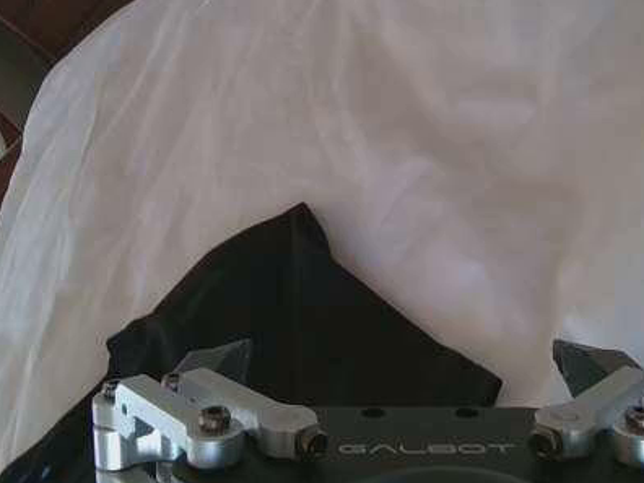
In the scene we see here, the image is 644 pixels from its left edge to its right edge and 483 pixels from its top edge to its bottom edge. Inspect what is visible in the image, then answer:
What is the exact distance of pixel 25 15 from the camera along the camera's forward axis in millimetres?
2695

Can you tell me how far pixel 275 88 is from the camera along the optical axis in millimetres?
546

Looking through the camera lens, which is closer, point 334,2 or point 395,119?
point 395,119

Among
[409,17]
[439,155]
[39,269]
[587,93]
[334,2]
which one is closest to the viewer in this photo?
[587,93]

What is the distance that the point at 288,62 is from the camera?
1.829 feet

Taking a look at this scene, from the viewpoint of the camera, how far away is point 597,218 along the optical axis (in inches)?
10.47

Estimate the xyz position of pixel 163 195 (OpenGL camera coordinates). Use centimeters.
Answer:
(-14.2, 4.2, -58.9)

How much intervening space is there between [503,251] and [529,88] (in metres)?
0.10

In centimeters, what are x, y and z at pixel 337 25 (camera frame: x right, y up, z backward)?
(1.3, 18.2, -52.9)

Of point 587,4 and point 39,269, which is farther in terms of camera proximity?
point 39,269

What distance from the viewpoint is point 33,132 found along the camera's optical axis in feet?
3.92

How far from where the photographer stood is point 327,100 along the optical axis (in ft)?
1.55

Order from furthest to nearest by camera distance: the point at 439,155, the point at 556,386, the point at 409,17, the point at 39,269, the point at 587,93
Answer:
the point at 39,269
the point at 409,17
the point at 439,155
the point at 587,93
the point at 556,386

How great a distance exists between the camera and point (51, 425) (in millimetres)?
478

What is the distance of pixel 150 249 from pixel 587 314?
15.27 inches

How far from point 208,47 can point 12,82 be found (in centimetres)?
246.3

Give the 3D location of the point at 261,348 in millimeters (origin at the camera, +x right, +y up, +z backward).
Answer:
(-33, -59, -359)

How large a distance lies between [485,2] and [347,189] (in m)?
0.15

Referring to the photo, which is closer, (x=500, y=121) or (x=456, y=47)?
(x=500, y=121)

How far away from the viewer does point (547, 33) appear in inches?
13.62

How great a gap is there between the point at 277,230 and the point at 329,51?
7.36 inches

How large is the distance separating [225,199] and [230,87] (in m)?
0.17

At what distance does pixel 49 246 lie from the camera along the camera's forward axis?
71.7 cm
